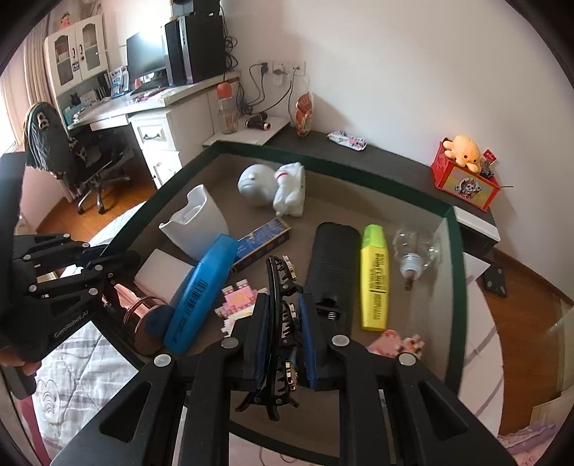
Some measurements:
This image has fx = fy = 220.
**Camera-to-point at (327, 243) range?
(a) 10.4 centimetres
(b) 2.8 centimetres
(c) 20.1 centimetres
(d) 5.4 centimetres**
(c)

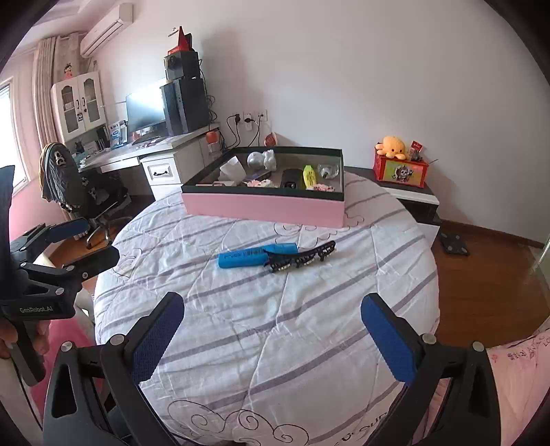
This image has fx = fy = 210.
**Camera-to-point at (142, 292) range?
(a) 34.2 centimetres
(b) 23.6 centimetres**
(b)

